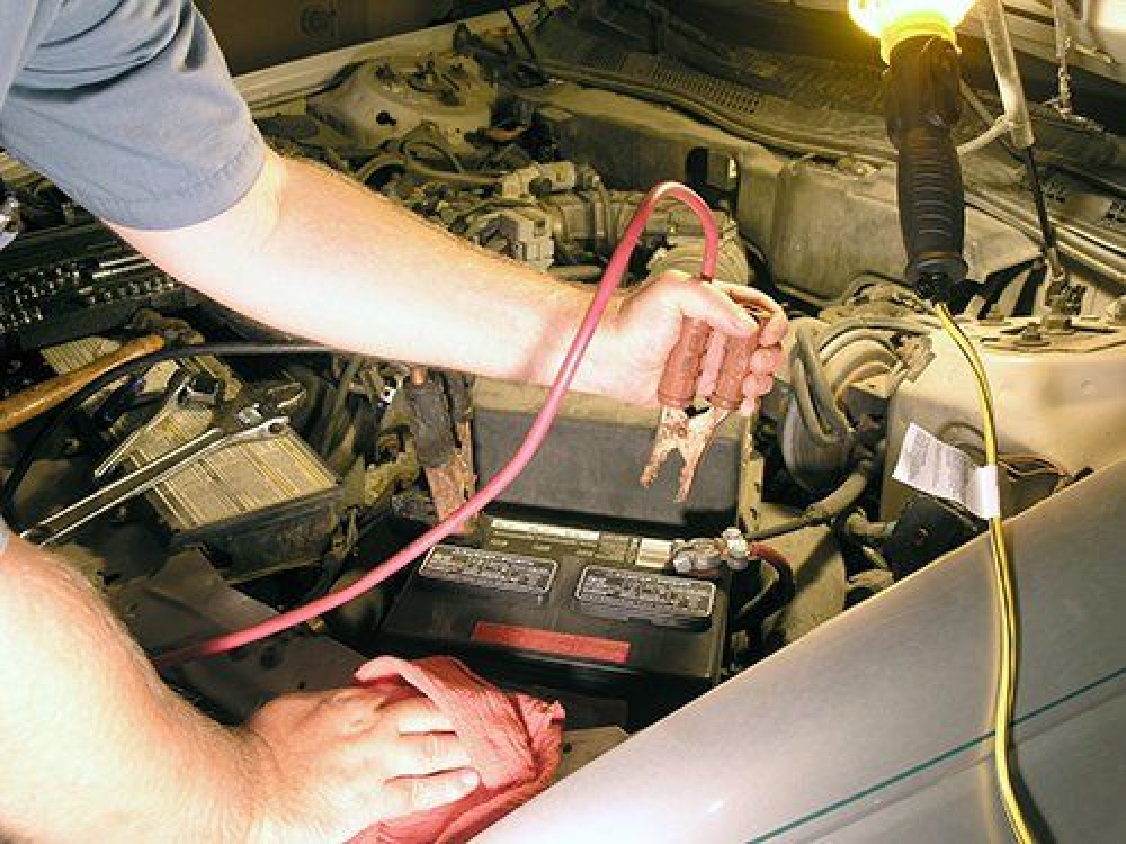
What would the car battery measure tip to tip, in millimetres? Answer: 212
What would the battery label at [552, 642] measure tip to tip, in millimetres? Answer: 101
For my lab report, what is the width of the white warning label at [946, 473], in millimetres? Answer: 30
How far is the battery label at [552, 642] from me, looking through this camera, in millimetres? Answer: 1089
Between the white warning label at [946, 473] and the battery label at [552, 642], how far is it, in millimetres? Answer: 272
